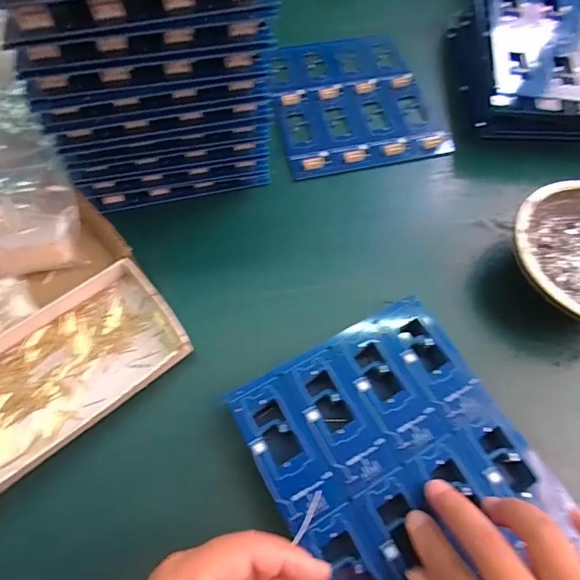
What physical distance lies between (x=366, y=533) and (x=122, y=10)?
0.346 meters

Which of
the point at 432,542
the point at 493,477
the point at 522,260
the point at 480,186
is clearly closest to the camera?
the point at 432,542

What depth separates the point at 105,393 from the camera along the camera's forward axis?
11.70 inches

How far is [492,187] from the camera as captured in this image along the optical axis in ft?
1.286

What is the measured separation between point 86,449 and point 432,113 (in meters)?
0.441

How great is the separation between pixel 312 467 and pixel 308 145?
0.967 feet

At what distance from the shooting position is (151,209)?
0.376 meters

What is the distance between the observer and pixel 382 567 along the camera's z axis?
24.3 cm

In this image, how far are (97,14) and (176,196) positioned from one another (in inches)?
6.30

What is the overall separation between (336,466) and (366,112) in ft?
1.132

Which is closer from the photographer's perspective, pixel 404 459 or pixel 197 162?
pixel 404 459

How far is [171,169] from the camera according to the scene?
1.179ft

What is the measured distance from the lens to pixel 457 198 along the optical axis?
38.4 cm

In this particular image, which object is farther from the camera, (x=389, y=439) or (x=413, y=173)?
(x=413, y=173)

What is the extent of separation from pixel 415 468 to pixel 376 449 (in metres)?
0.027

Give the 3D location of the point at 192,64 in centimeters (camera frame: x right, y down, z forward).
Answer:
(-6.6, -15.3, 27.7)

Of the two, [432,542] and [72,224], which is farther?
[72,224]

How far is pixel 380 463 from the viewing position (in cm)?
26.8

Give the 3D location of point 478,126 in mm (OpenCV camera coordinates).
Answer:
(190, -165, 413)

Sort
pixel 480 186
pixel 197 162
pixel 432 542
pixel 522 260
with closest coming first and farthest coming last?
1. pixel 432 542
2. pixel 522 260
3. pixel 197 162
4. pixel 480 186

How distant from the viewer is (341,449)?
0.888 ft

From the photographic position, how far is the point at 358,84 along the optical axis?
1.441 feet

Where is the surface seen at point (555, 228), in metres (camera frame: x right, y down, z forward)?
(0.233, -0.054, 0.358)
